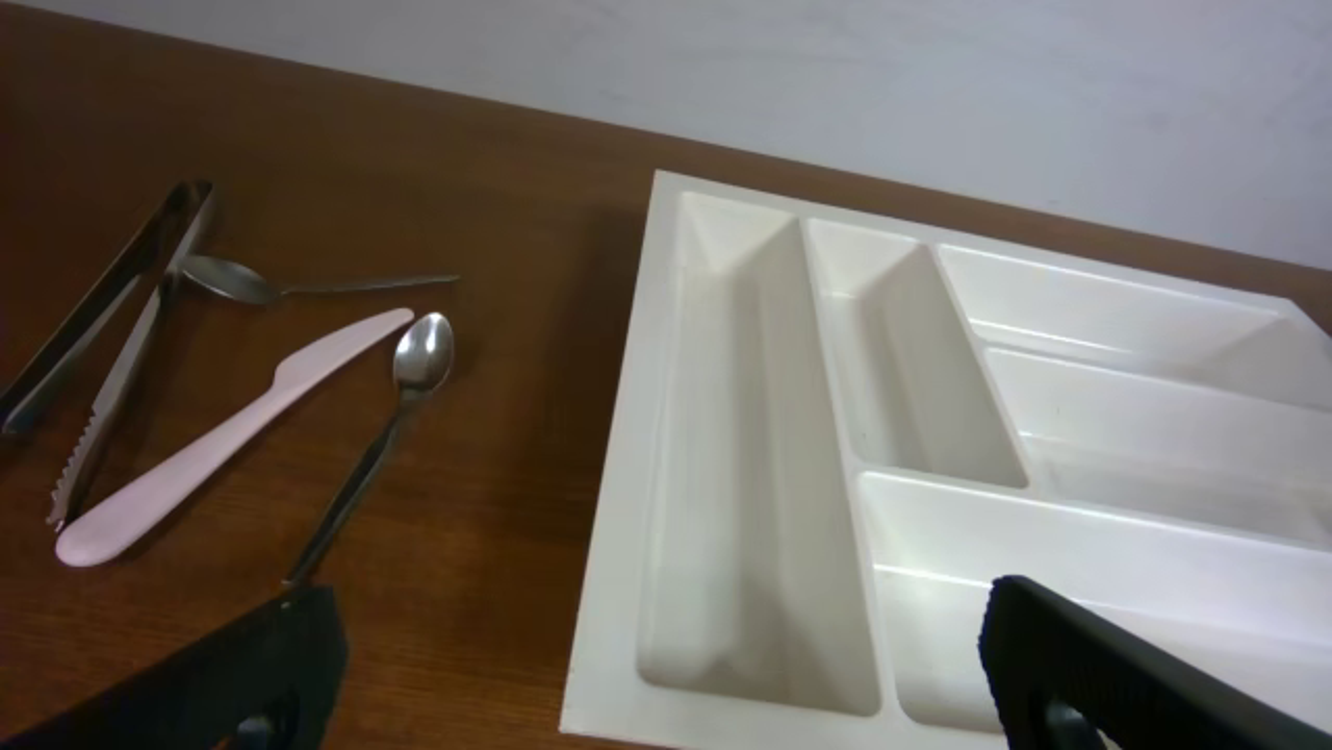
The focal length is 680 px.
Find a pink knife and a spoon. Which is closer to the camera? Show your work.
Pink knife: at (117, 521), depth ≈ 23.2 cm
Spoon: at (423, 357), depth ≈ 30.7 cm
Comparison: 23.2 < 30.7
Answer: pink knife
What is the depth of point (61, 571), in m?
0.22
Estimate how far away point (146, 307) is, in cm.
30.6
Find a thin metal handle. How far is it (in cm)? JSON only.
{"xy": [344, 503], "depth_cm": 26.1}
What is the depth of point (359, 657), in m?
0.22
